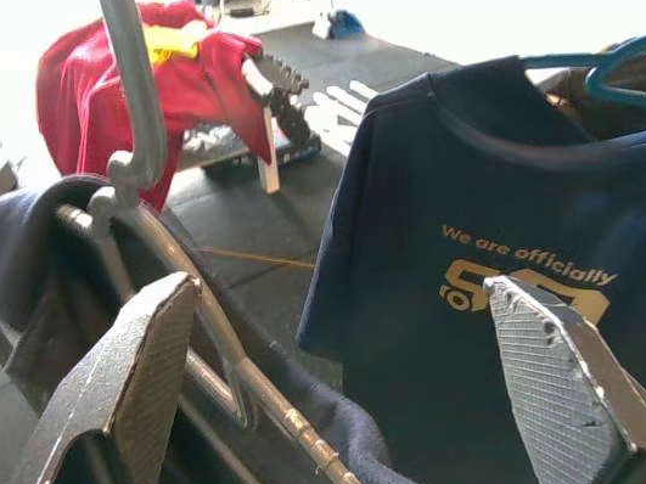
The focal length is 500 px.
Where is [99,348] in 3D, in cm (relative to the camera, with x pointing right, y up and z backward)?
(-3.7, -1.8, -8.2)

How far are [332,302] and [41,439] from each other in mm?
451

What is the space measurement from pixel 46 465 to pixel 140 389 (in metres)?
0.016

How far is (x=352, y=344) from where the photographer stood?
1.732 ft

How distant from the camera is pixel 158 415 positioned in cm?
8.2

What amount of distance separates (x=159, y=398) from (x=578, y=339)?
0.070 m

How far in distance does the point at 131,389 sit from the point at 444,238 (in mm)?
381

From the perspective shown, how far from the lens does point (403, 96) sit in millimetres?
379

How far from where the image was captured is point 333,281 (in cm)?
50.2

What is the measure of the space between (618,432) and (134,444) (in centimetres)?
6.8

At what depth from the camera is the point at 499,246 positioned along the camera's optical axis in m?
0.410

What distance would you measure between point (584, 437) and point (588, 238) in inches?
13.57

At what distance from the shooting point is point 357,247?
467mm

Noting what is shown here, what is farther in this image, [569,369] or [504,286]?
[504,286]

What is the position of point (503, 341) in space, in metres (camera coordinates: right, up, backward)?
(0.039, -0.021, -0.109)

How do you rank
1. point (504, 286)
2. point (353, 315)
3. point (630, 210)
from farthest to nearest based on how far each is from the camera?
point (353, 315) → point (630, 210) → point (504, 286)

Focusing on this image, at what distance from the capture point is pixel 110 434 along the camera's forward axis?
2.63 inches

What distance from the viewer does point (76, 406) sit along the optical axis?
7.1 cm

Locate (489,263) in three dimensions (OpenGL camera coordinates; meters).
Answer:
(0.141, -0.018, -0.421)

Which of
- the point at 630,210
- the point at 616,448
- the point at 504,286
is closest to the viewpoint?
the point at 616,448

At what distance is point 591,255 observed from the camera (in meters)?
0.382

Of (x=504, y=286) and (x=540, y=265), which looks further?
(x=540, y=265)

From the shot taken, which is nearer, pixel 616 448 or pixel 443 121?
pixel 616 448
